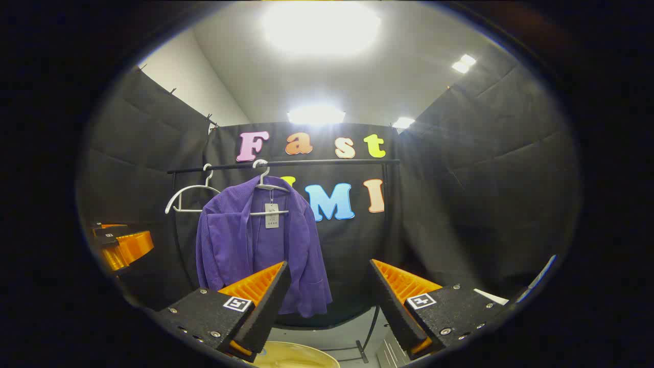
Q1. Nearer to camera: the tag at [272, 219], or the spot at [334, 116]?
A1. tag at [272, 219]

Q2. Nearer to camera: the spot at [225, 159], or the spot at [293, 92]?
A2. spot at [225, 159]

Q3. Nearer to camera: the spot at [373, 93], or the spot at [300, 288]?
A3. spot at [300, 288]

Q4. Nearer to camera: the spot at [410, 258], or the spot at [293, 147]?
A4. spot at [410, 258]

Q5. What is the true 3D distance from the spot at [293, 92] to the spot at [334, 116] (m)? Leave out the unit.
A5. 1.04

